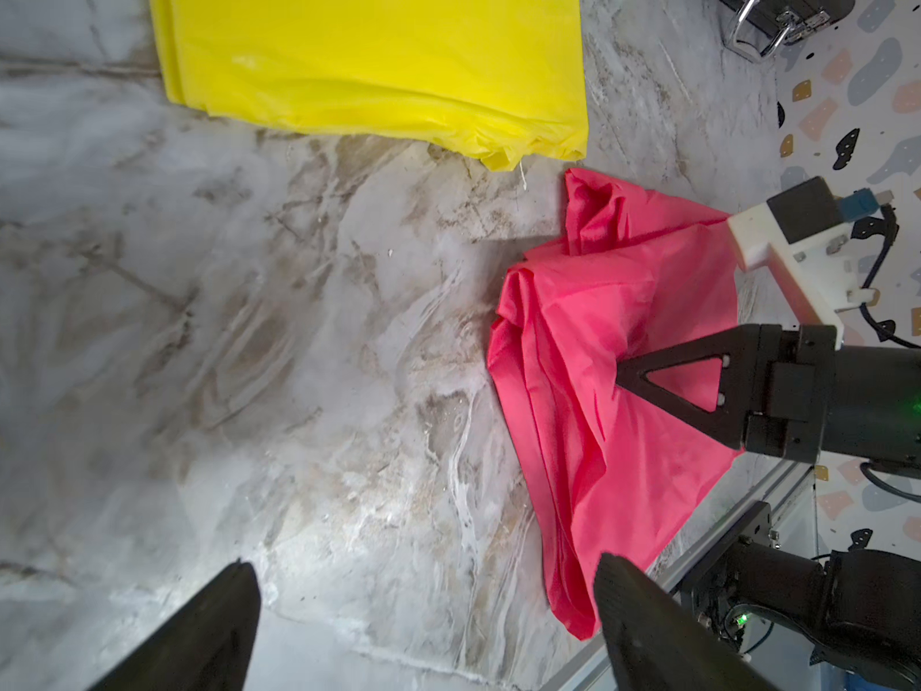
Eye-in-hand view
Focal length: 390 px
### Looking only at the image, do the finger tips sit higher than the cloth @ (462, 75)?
no

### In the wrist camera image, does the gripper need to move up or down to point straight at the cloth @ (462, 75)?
up

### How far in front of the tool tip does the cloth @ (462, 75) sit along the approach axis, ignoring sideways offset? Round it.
17 cm

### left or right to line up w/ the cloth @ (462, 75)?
right

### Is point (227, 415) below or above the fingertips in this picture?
above

